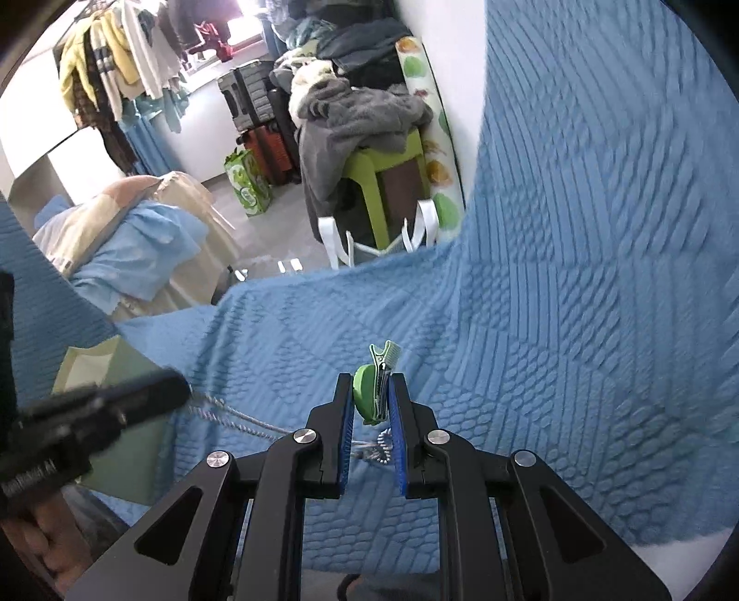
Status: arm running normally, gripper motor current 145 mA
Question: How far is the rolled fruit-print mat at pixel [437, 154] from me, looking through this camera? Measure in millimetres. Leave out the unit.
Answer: 676

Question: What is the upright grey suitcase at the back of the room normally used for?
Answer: Carrying belongings when travelling

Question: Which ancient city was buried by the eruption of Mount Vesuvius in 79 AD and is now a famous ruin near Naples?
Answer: Pompeii

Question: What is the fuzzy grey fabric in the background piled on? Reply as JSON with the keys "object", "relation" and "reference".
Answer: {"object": "fuzzy grey fabric", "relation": "on", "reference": "lime green seat"}

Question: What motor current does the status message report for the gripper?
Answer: The gripper motor current is reported as 145 mA.

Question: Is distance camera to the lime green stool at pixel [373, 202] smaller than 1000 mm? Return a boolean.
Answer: true

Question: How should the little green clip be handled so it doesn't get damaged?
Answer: Hold it with a light, steady grip, because squeezing too hard could crack it or make it spring away.

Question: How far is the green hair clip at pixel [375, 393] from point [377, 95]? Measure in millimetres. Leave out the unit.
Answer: 738

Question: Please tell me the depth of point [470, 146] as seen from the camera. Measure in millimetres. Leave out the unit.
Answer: 545

